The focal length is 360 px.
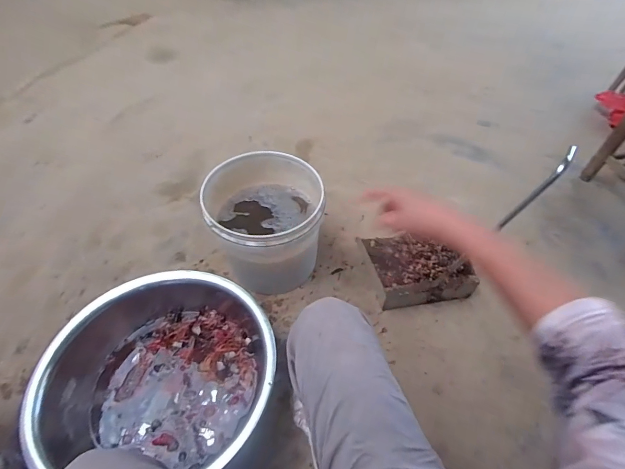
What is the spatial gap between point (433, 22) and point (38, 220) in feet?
8.19

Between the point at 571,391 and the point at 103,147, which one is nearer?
the point at 571,391

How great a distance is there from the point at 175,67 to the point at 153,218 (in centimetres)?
104.5

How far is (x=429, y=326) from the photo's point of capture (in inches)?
38.23

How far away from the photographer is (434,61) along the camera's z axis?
7.423 ft

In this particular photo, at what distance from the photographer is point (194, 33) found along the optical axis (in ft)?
6.76

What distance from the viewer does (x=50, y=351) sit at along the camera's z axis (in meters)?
0.80

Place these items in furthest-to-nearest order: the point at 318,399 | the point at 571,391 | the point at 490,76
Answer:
the point at 490,76, the point at 318,399, the point at 571,391

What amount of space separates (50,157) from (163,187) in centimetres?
48.7

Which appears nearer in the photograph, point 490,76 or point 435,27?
point 490,76

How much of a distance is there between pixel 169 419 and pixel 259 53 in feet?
6.49

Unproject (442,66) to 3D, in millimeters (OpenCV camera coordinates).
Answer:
(832, -1058, 2200)

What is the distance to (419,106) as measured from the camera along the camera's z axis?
1.52 metres

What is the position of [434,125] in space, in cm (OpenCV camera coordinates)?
(52.1, -45.8, 146.7)

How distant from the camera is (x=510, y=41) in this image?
2.28 metres

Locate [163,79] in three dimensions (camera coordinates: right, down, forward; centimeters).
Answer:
(-71.3, -75.4, 184.5)

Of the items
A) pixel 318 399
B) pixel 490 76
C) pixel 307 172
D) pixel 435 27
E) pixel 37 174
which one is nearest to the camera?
pixel 318 399

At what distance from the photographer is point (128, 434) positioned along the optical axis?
80.1cm

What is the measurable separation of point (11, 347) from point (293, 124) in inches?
45.41

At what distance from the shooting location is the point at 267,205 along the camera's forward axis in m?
1.01

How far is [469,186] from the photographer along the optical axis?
1.37 m

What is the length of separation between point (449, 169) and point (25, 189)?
1547 millimetres

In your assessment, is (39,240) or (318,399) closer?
(318,399)
